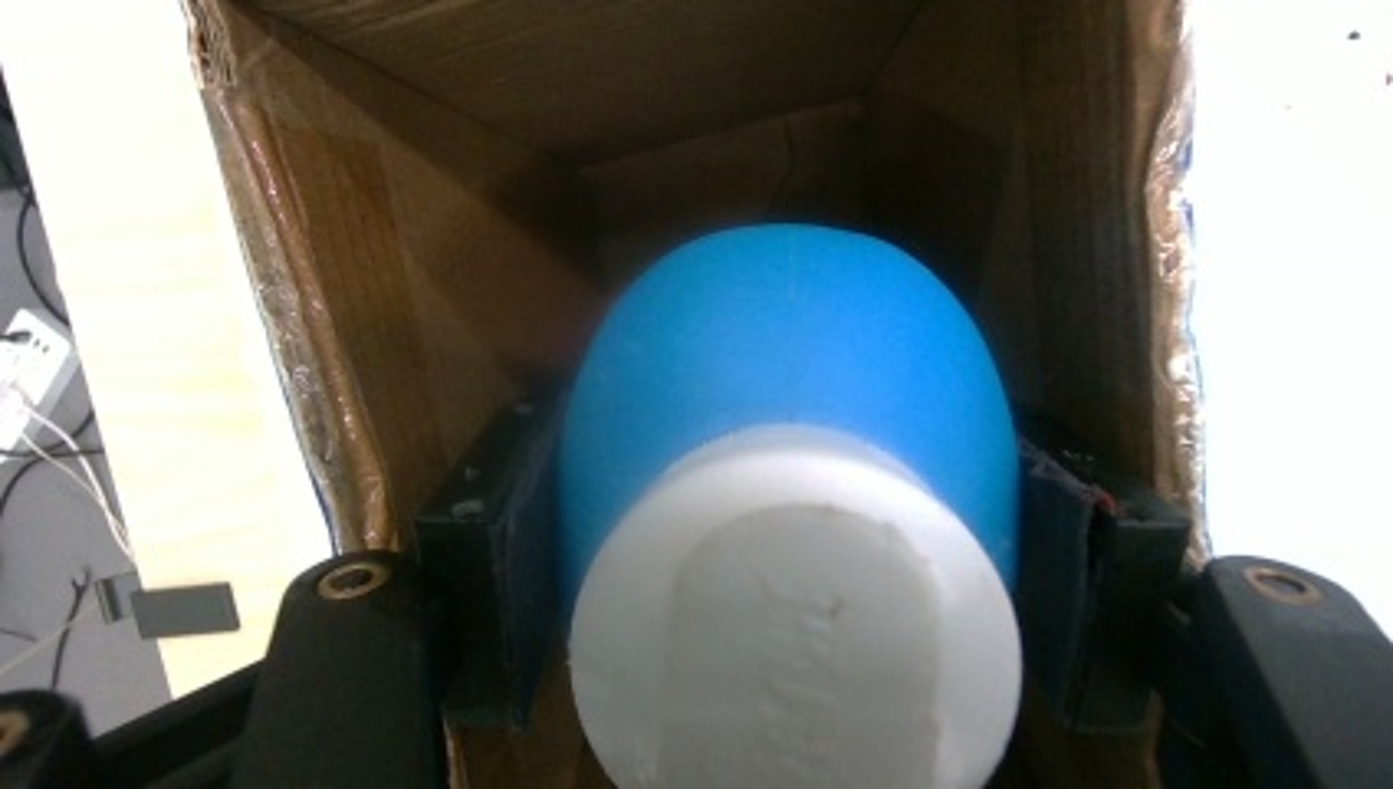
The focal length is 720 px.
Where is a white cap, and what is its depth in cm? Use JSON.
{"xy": [796, 642], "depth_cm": 5.6}
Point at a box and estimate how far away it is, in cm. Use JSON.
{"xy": [481, 152], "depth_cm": 14.0}
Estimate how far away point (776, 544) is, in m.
0.06
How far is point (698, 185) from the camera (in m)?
0.23
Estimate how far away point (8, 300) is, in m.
0.98
